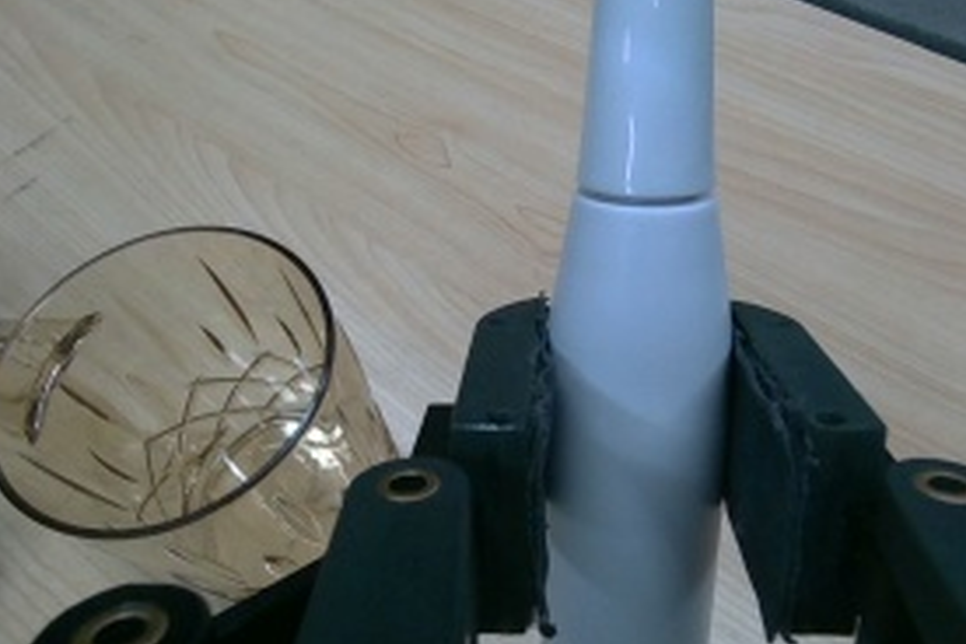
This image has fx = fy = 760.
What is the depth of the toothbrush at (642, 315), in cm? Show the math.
Physical size ~ 2.1 cm
Opposite edges: (551, 313), (729, 317)
Size in the image = sqrt((729 - 551)**2 + (317 - 313)**2) = 178 px
Depth = focal length * physical size / size in the image = 760 * 2.1 / 178 = 9.0 cm
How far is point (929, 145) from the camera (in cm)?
33.5
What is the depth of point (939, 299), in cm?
29.4
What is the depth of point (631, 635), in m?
0.097
